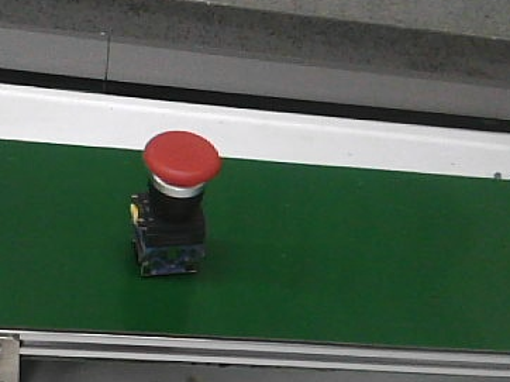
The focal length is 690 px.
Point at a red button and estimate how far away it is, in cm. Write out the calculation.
Pixel: (183, 158)
Endpoints: (144, 159), (220, 159)
Apparent size = 220 - 144 = 76 px
Real size ≈ 3.6 cm
Distance = focal length * real size / apparent size = 690 * 3.6 / 76 = 32.7 cm
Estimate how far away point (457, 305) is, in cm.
39.6
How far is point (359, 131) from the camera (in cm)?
62.1
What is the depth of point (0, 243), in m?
0.38
